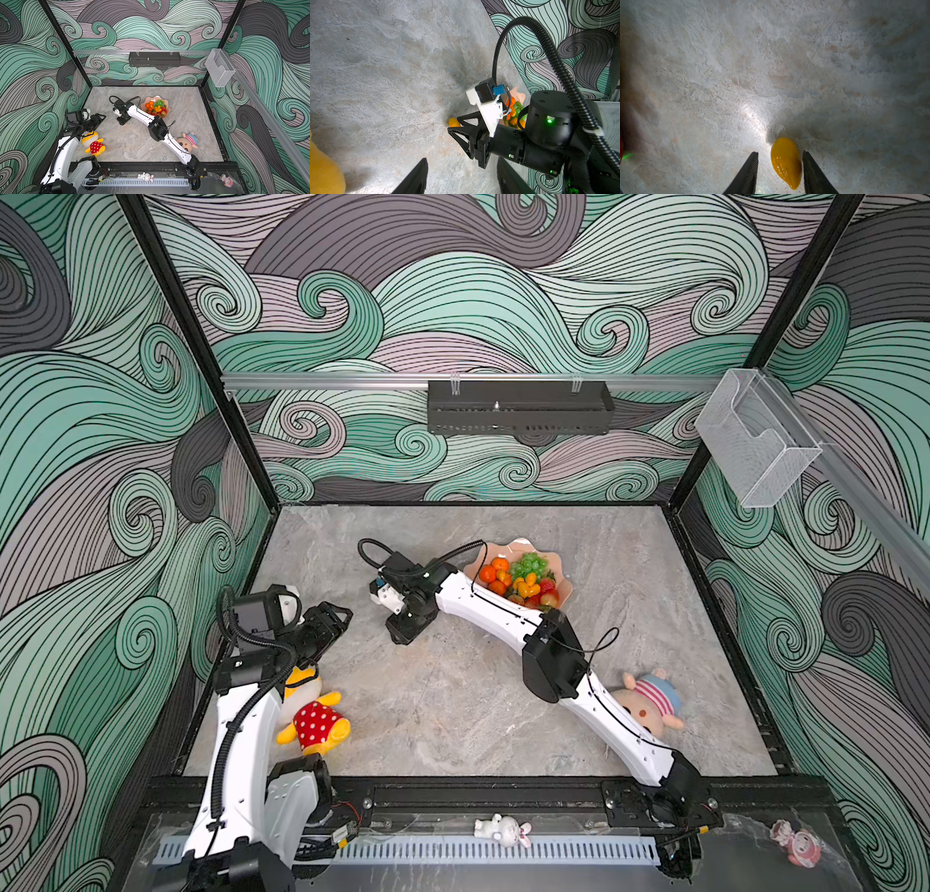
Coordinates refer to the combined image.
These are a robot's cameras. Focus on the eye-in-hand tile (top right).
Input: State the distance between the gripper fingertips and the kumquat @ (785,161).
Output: 0.7 cm
